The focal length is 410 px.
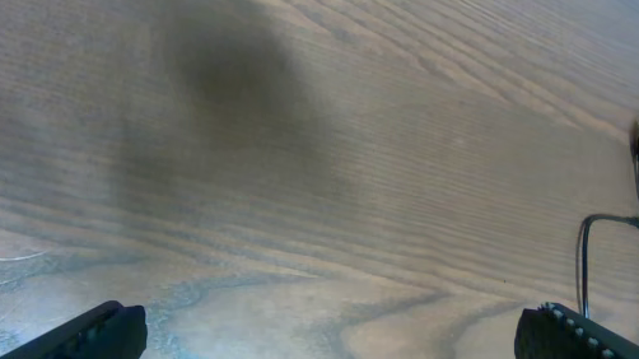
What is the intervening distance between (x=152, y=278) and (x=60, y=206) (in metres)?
0.06

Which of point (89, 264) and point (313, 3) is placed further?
point (313, 3)

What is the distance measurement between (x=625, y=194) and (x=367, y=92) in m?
0.32

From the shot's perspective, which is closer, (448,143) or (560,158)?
(448,143)

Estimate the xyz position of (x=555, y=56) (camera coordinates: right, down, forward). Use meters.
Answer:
(0.246, -0.128, 0.421)

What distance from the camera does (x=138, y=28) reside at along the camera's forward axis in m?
0.27

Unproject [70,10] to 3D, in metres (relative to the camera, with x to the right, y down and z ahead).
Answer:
(-0.150, -0.102, 0.252)

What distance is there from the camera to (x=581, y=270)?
377 millimetres

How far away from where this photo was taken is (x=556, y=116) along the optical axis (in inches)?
15.92

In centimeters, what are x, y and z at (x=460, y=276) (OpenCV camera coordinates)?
(11.2, 7.7, 32.4)

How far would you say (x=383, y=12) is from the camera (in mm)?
343

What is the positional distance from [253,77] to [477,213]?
0.21 meters

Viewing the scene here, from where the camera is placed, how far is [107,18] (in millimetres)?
260

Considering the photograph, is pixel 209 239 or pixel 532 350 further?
pixel 209 239

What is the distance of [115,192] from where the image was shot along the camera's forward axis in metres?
0.24

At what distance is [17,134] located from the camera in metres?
0.23

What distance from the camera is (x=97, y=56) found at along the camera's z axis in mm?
254

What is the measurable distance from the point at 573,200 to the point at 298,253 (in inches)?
11.24

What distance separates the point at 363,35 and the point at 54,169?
0.23 metres

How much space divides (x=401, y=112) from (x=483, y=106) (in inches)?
3.54

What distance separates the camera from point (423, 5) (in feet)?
1.19

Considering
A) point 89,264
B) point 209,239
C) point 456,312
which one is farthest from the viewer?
point 456,312

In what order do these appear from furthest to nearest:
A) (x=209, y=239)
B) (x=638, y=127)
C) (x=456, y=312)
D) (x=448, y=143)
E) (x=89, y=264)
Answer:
1. (x=638, y=127)
2. (x=448, y=143)
3. (x=456, y=312)
4. (x=209, y=239)
5. (x=89, y=264)
